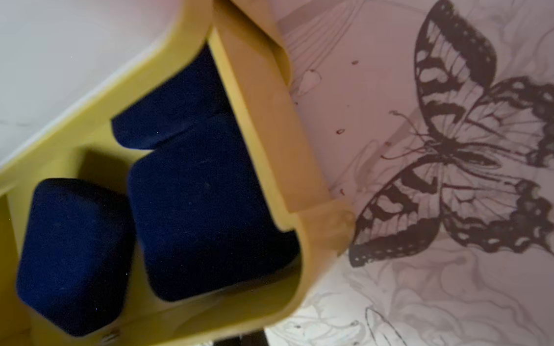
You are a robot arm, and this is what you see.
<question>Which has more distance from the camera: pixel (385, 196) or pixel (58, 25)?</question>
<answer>Of pixel (58, 25) and pixel (385, 196), the camera is farther from pixel (385, 196).</answer>
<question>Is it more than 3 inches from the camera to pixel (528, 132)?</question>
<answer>Yes</answer>
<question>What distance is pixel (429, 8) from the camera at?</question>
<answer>Measured from the camera, pixel (429, 8) is 4.7 inches away.</answer>
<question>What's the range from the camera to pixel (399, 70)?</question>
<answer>Pixel (399, 70) sits 4.8 inches from the camera.</answer>
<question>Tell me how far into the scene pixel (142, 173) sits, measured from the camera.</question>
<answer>From where the picture was taken, pixel (142, 173) is about 5.0 inches away.</answer>
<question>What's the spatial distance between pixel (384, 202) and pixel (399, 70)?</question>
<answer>The vector from pixel (384, 202) to pixel (399, 70) has a length of 1.7 inches.</answer>
